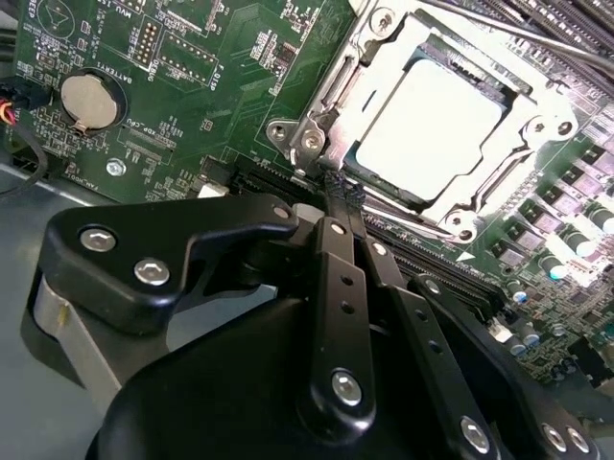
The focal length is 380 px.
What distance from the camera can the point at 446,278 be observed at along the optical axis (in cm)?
18.0

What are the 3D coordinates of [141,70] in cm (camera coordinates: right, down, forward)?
(-6.0, -5.7, 13.7)

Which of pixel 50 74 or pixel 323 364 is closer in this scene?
pixel 323 364

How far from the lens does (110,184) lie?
0.161 m

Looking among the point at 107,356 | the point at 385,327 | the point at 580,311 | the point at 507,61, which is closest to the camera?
the point at 107,356

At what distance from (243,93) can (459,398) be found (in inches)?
4.69

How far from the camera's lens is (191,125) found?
147 mm

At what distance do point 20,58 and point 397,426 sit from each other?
0.554 ft

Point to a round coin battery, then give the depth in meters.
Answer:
(92, 101), 0.137 meters

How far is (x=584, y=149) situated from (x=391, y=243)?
0.084 meters

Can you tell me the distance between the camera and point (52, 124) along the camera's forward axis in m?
0.148

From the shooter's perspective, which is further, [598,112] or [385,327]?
[598,112]

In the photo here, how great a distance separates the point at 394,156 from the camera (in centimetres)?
14.3

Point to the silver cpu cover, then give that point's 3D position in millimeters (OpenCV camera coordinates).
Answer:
(365, 53), at (20, -59, 128)

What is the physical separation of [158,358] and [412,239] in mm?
131

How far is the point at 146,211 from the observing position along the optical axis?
0.086 meters

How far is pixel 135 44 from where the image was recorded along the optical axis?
0.133 meters

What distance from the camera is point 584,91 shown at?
137mm

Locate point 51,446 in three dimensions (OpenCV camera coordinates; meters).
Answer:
(-0.163, 0.140, 0.242)
